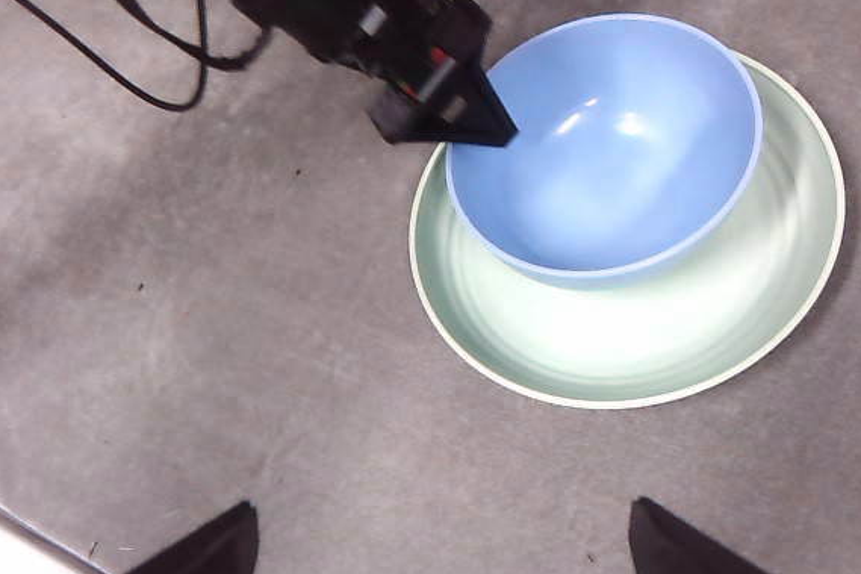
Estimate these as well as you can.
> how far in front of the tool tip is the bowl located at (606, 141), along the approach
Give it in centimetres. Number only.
27.9
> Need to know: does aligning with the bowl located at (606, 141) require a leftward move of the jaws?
Nope
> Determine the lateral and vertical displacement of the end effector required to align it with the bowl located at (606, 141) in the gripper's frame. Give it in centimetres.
8.7 to the right and 4.8 up
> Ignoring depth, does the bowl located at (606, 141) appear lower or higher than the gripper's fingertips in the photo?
Higher
